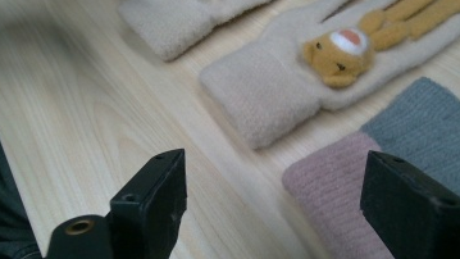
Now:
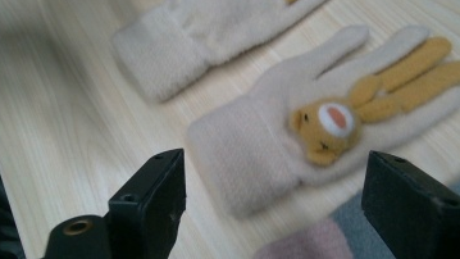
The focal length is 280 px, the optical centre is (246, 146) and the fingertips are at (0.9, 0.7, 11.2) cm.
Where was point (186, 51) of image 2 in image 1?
[192, 11]
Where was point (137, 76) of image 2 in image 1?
[144, 35]
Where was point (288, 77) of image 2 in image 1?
[294, 21]
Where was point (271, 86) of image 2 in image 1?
[278, 29]
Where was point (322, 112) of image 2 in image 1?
[334, 35]
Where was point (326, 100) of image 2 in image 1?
[336, 29]
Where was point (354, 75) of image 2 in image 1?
[358, 14]
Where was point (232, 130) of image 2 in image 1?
[245, 67]
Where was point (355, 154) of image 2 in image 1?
[372, 76]
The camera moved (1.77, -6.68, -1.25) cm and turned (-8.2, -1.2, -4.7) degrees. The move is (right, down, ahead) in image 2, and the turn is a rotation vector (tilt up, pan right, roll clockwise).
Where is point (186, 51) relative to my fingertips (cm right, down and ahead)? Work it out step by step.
Same point in image 1: (192, 11)
Lens distortion: small
Corrected for the turn = (192, 11) rotated by (8.2, 1.2, 4.7) degrees = (208, -46)
Shift in y = -46 - 51 = -97 px
Pixels from centre = -46 - 146 = -192 px
Depth = (focal length * move down - pixels from centre * move ahead) / shift = (280 * (-6.68) - (-192) * (-1.25)) / (-97) = (-1870.4 - 240) / (-97) = -2110.4 / (-97) = 21.8 cm
Right of the camera = (x - centre x) * depth / focal length = (186 - 246) * 21.8 / 280 = -4.7 cm
Down from the camera = (y - centre y) * depth / focal length = (51 - 146) * 21.8 / 280 = -7.4 cm
Offset = (right, down, depth) - fingertips = (-4.7, -7.4, 21.8) - (0.9, 0.7, 11.2) = (-5.6, -8.1, 10.6) cm
Is that point where the fingertips would close? no
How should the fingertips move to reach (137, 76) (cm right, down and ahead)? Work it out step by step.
Same point in image 1: (144, 35)
Lens distortion: small
Corrected for the turn = (144, 35) rotated by (8.2, 1.2, 4.7) degrees = (155, -22)
Shift in y = -22 - 76 = -98 px
Pixels from centre = -22 - 146 = -168 px
Depth = (focal length * move down - pixels from centre * move ahead) / shift = (280 * (-6.68) - (-168) * (-1.25)) / (-98) = (-1870.4 - 210) / (-98) = -2080.4 / (-98) = 21.2 cm
Right of the camera = (x - centre x) * depth / focal length = (137 - 246) * 21.2 / 280 = -8.3 cm
Down from the camera = (y - centre y) * depth / focal length = (76 - 146) * 21.2 / 280 = -5.3 cm
Offset = (right, down, depth) - fingertips = (-8.3, -5.3, 21.2) - (0.9, 0.7, 11.2) = (-9.2, -6.0, 10.0) cm
Is that point where the fingertips would close? no
